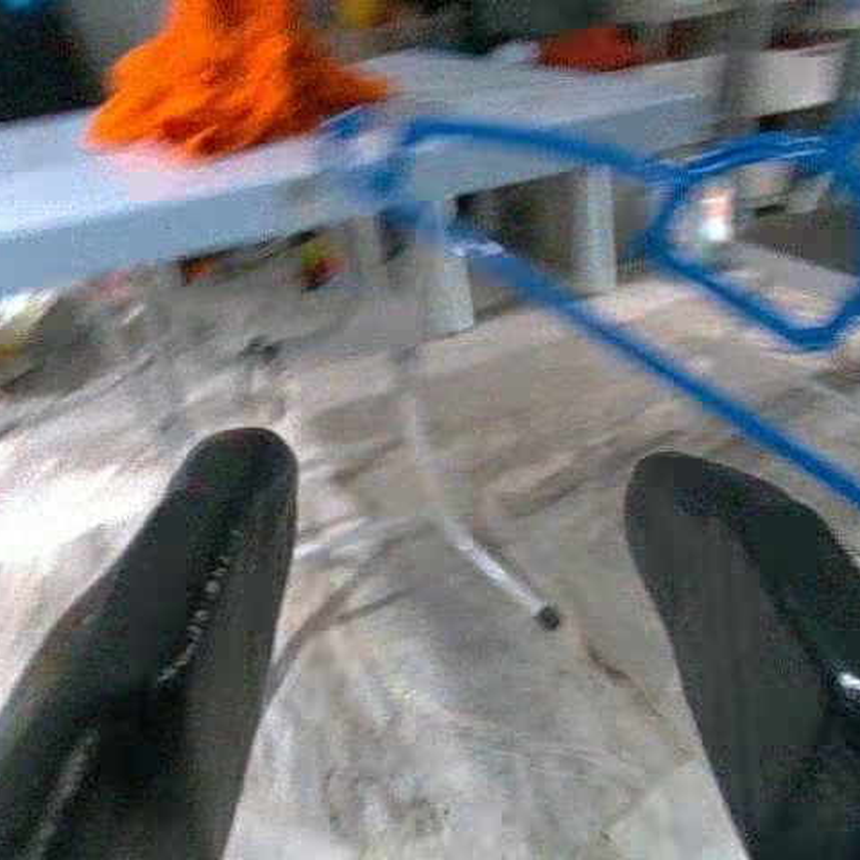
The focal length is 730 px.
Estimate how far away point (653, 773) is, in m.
0.88
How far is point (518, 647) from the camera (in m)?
1.04
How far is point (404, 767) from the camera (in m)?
0.92
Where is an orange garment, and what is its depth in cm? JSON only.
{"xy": [233, 76], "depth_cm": 64.0}
